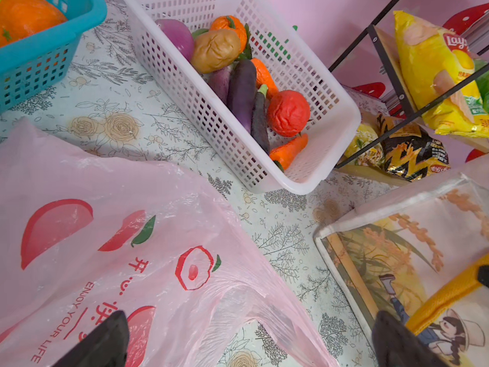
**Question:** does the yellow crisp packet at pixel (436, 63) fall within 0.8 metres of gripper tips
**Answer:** yep

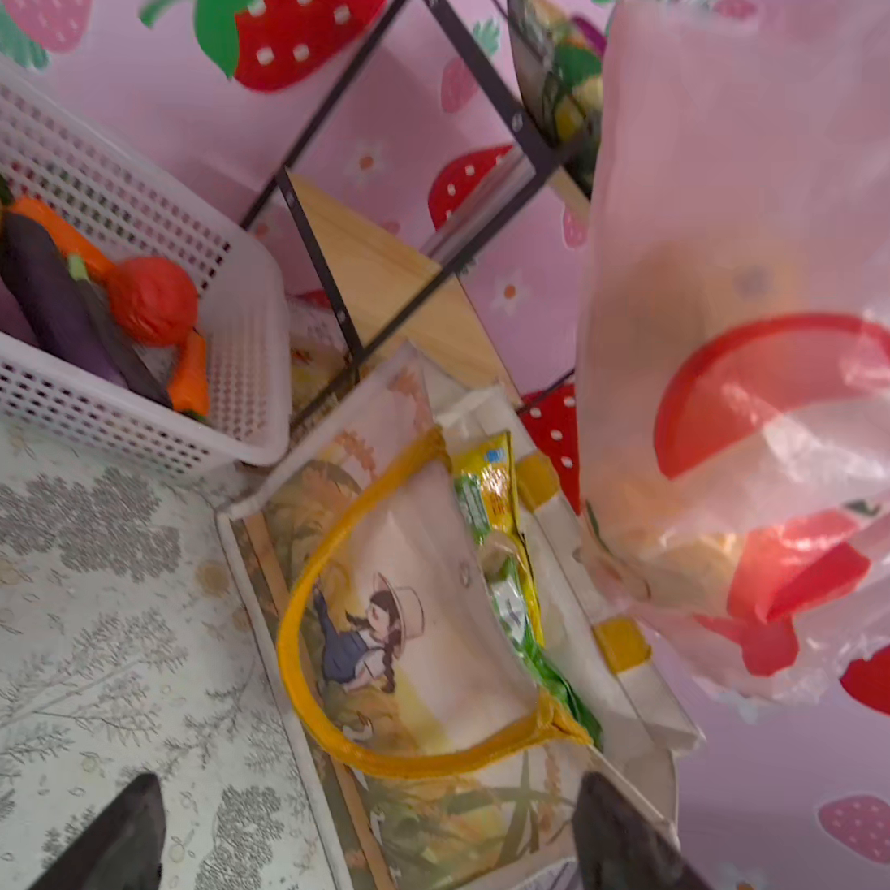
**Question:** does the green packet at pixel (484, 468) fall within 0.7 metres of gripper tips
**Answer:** yep

